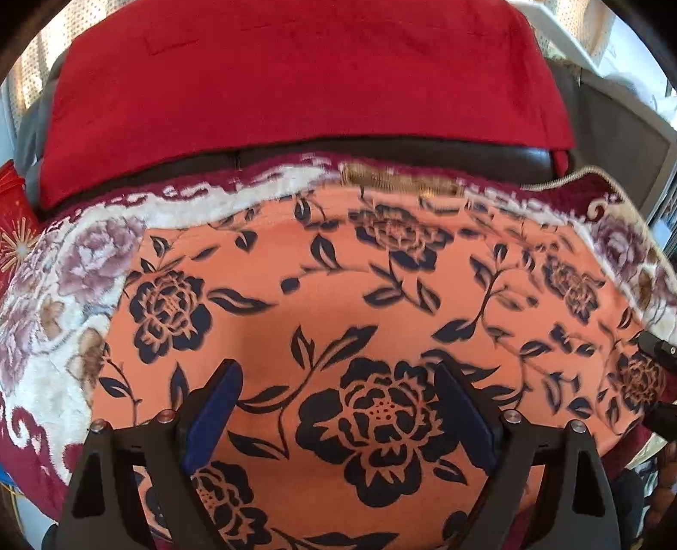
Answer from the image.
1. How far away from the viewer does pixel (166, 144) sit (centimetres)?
30.6 cm, roughly.
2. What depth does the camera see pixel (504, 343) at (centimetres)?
It's roughly 12.9 cm from the lens.
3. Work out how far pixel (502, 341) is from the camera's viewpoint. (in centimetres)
Maybe 13.0 cm.
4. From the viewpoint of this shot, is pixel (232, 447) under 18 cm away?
Yes
